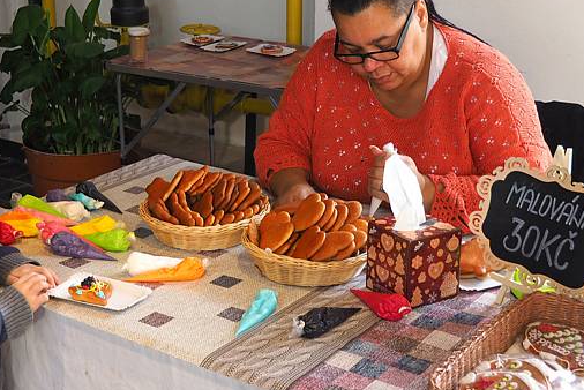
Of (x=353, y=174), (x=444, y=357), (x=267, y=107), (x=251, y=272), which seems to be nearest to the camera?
(x=444, y=357)

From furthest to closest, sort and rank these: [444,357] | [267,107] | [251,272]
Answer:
[267,107] → [251,272] → [444,357]

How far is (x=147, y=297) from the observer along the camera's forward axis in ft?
5.98

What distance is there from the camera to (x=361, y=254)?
188cm

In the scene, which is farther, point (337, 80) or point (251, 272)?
point (337, 80)

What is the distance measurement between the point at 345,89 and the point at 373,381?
3.39 ft

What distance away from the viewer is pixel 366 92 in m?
2.39

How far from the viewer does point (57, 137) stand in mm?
4316

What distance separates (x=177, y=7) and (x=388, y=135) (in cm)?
259

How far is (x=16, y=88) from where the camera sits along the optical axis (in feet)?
13.7

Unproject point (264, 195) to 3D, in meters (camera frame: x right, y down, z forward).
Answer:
(-0.06, 0.00, 2.21)

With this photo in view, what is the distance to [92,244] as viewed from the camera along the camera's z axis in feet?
6.69

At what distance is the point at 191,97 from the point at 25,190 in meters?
1.00

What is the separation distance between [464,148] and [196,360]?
0.91 m

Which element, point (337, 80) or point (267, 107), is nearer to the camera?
point (337, 80)

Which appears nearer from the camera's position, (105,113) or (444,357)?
(444,357)

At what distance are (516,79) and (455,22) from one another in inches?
41.2

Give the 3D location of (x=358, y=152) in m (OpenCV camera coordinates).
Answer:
(0.16, -0.10, 2.40)

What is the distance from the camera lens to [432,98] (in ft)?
7.46

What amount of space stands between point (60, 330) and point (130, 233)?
0.33m

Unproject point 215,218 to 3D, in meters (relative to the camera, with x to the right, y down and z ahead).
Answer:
(-0.16, 0.05, 2.02)

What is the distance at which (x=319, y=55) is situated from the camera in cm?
249

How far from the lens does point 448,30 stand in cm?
234
